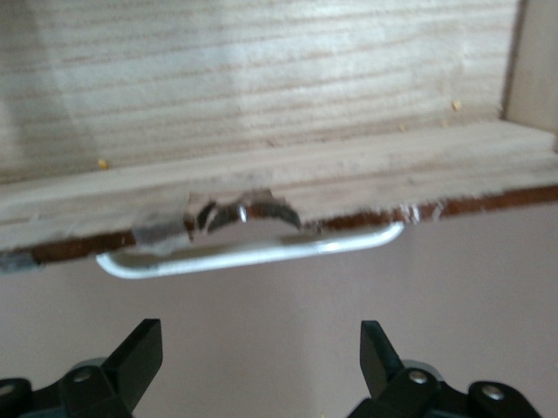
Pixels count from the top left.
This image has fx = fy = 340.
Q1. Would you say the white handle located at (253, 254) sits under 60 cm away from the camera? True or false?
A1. true

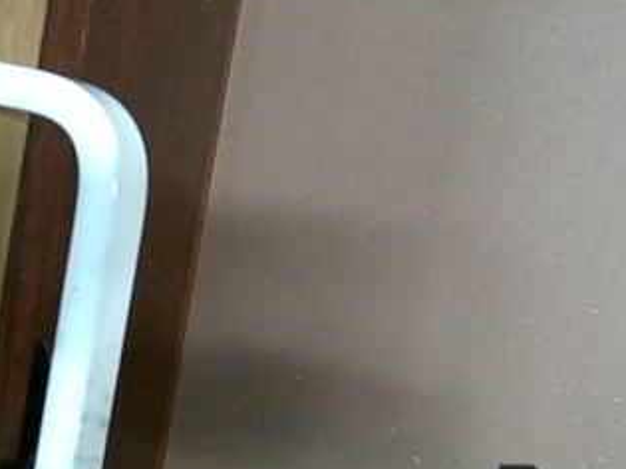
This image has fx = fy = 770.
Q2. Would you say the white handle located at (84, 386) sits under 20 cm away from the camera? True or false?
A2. true

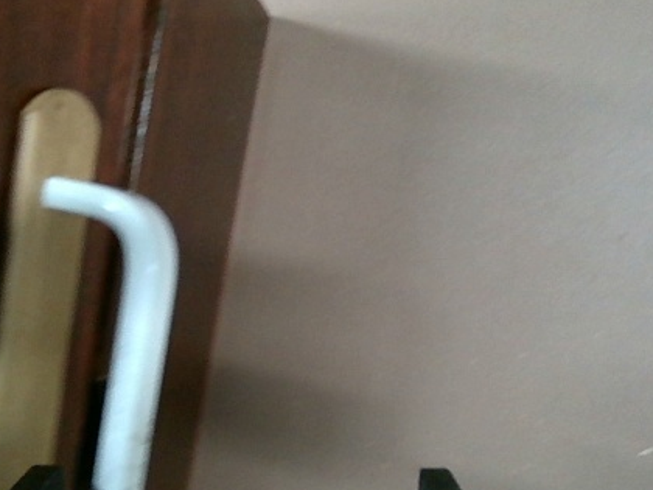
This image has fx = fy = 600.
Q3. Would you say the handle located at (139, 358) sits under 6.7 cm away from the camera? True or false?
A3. false

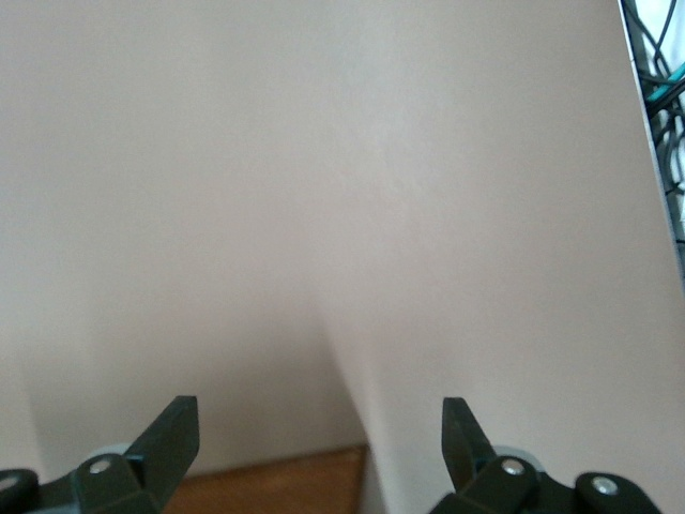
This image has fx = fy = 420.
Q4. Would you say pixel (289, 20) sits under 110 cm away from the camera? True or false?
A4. true

